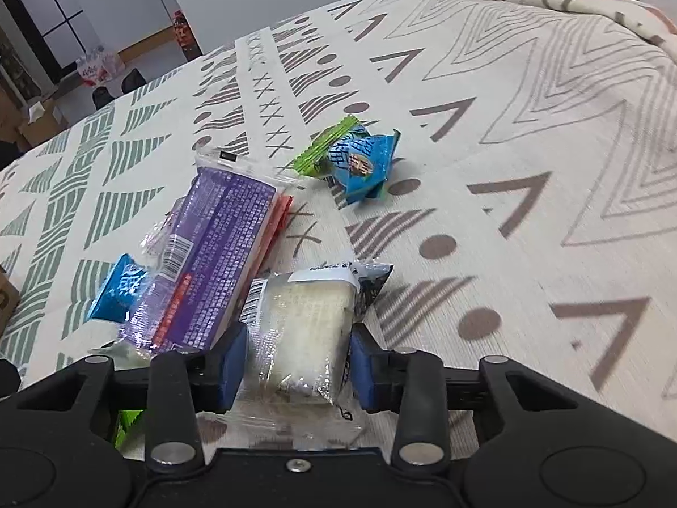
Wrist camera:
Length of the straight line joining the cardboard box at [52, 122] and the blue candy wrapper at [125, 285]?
roughly 81.0 in
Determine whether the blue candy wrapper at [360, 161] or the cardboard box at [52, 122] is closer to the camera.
the blue candy wrapper
